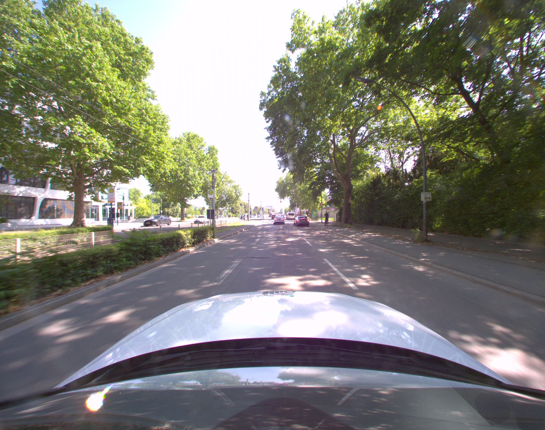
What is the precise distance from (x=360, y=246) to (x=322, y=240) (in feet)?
8.94

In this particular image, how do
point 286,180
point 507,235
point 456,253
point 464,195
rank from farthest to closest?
point 286,180, point 464,195, point 507,235, point 456,253

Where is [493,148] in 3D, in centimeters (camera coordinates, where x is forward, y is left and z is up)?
(916, -977, 289)

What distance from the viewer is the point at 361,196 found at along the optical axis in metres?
24.8

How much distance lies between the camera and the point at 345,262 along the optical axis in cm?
670

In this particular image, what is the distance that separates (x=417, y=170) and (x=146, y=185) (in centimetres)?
4812

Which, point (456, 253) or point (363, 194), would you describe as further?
point (363, 194)

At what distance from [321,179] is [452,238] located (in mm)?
25049

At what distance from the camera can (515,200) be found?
8806mm

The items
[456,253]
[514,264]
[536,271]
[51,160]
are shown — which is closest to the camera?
[536,271]

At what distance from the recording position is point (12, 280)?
346 centimetres

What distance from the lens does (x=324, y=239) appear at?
1304 cm

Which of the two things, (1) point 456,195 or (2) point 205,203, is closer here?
(1) point 456,195

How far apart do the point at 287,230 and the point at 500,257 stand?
15669 mm

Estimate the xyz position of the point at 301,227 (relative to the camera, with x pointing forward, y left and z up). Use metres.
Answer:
(26.39, -3.31, -1.70)

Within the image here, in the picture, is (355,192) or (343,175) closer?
(343,175)

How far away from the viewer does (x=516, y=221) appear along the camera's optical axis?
928cm

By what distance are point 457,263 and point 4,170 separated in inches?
1777

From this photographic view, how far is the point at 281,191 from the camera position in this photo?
66.4 metres

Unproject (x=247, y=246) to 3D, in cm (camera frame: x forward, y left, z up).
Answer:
(1012, 143, -160)

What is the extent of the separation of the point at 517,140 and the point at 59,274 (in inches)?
563

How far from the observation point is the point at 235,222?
3658cm

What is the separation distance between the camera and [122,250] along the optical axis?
19.3 feet
